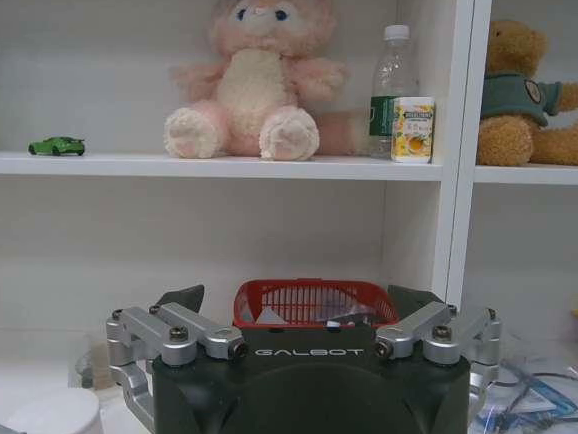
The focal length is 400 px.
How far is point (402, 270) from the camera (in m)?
0.60
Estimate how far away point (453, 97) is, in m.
0.44
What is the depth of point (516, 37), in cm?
55.2
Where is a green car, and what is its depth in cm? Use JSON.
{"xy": [57, 146], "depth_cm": 50.6}
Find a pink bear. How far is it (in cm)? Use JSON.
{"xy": [251, 67], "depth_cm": 55.1}
